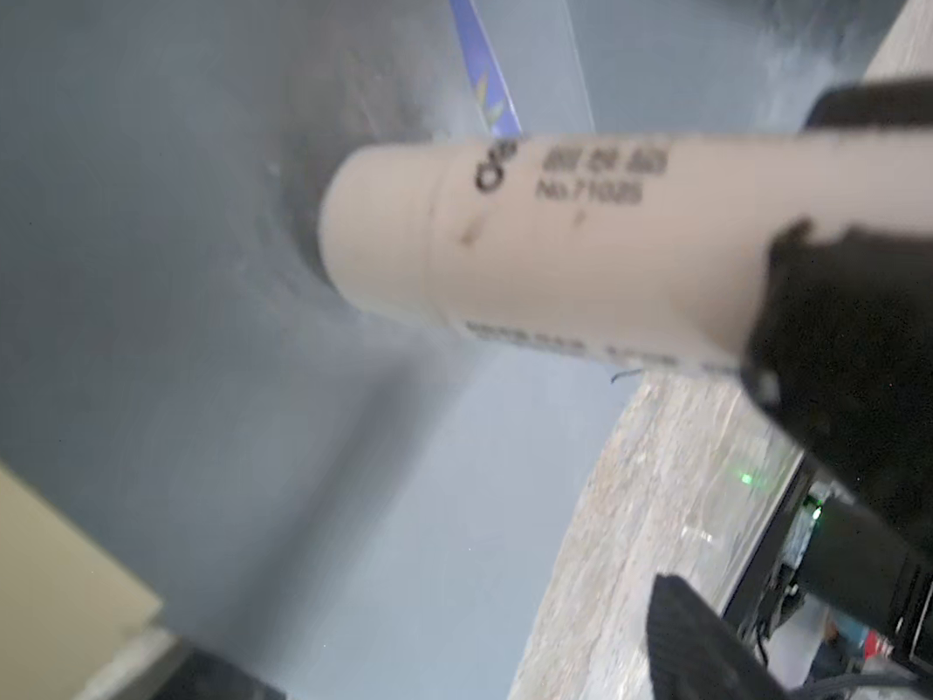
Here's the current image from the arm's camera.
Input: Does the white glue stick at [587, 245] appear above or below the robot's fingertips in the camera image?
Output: Above
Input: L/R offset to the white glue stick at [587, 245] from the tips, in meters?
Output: Right: 0.012 m
